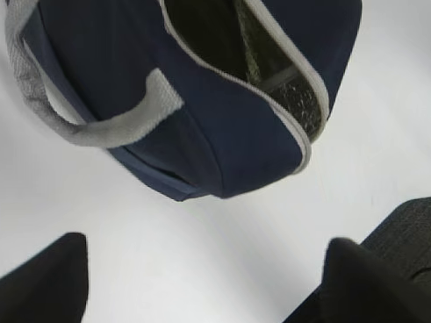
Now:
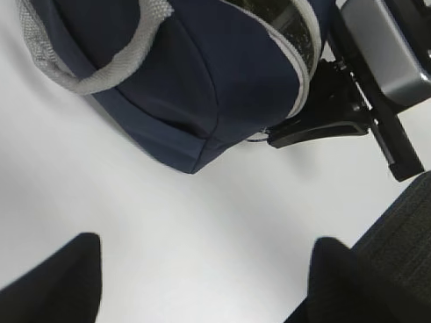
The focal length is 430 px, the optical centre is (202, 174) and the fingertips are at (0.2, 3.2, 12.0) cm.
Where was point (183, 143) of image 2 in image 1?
[175, 184]
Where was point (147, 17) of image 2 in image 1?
[155, 105]
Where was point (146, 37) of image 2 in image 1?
[152, 120]
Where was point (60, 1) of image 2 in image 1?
[56, 40]
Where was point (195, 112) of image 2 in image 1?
[198, 180]
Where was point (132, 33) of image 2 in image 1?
[136, 103]
